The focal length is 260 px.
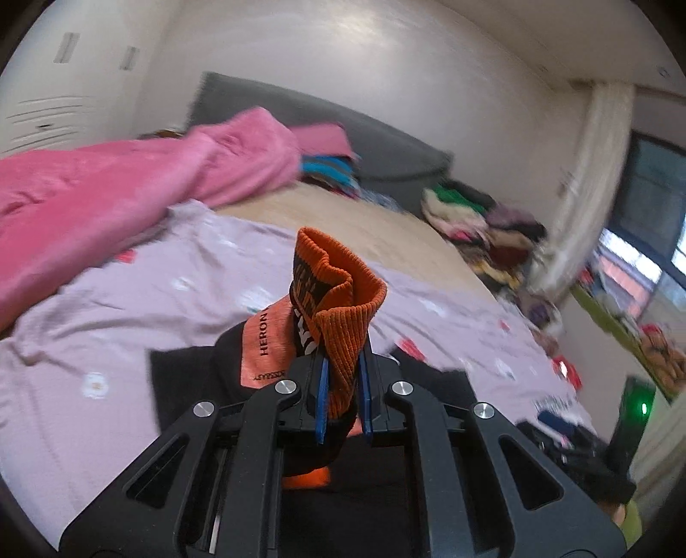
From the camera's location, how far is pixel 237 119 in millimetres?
1205

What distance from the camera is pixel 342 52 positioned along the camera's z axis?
163.9cm

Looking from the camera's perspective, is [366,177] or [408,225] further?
[366,177]

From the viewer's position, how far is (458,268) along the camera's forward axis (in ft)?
3.885

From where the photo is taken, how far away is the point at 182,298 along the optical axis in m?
0.367

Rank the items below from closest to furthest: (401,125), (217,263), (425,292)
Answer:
(217,263) → (425,292) → (401,125)

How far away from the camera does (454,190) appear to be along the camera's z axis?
171.0cm

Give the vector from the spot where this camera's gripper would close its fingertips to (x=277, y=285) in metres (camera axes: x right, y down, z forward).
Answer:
(-0.119, -0.013, 0.345)

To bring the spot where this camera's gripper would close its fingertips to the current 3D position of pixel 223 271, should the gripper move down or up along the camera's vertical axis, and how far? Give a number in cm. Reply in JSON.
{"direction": "up", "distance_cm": 3.8}

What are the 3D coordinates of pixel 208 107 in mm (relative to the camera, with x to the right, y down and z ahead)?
(-1039, -1285, 1550)

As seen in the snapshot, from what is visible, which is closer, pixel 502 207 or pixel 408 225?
pixel 408 225

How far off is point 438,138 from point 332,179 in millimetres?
1190

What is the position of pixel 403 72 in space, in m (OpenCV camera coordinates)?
(0.529, -1.736, 1.759)

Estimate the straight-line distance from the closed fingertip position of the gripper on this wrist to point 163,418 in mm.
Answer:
223

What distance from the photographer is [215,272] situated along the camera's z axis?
1.444 feet

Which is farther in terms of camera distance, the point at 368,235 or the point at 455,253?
the point at 455,253

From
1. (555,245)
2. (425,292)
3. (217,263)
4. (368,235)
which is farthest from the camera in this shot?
(555,245)

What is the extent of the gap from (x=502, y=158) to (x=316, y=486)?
2860 mm

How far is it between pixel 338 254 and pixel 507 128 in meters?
2.886

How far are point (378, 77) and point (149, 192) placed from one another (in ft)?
6.948

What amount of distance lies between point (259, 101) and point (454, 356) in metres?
2.052

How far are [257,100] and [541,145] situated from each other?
286.4cm

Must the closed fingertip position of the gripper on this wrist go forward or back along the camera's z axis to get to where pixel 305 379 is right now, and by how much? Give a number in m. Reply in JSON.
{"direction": "back", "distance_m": 0.047}

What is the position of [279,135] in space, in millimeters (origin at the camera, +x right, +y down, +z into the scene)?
(-336, -738, 1251)

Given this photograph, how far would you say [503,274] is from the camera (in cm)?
174.7

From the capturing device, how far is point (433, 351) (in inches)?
19.72

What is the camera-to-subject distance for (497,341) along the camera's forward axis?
642mm
